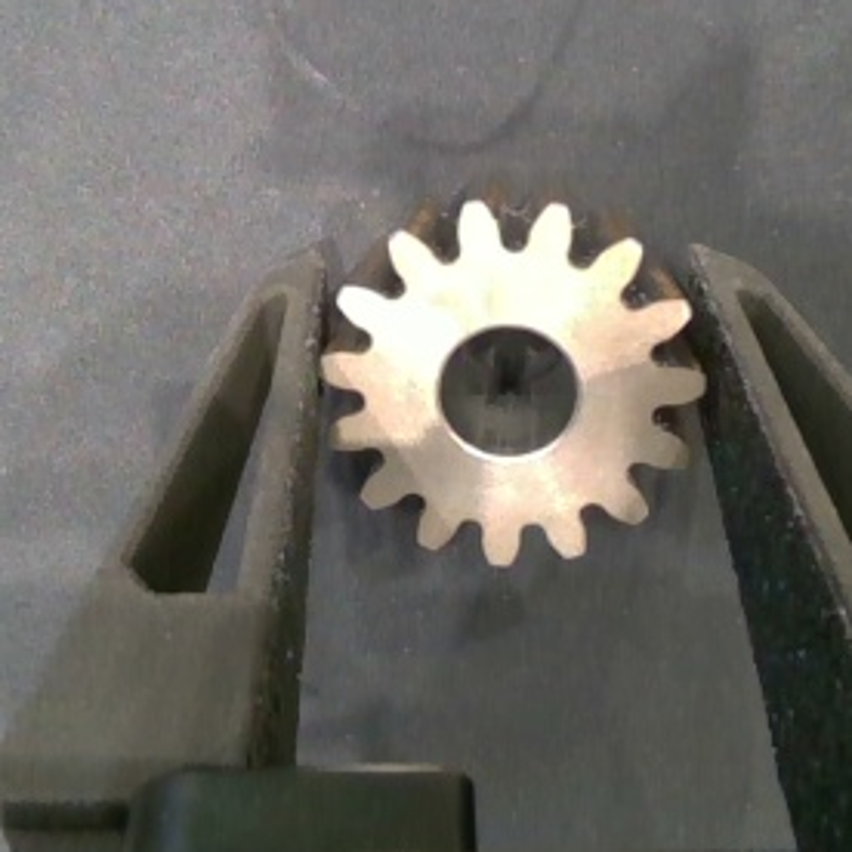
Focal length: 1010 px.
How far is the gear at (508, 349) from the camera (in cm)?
11.6
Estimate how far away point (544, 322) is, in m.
0.112
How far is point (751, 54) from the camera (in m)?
0.118
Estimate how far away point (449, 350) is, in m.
0.114
